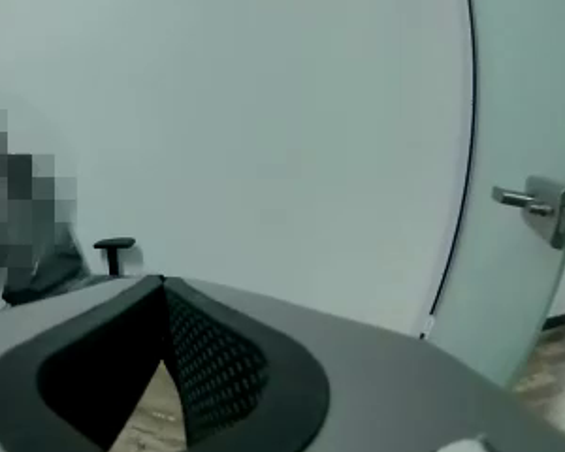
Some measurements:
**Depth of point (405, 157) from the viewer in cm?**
115.3 cm

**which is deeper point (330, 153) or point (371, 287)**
Point (371, 287)

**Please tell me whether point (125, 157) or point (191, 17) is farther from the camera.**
Point (125, 157)

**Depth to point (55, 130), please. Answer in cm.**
98.6 cm

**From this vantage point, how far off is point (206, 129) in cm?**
107.7 cm

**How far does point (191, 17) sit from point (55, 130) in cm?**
85.0 cm

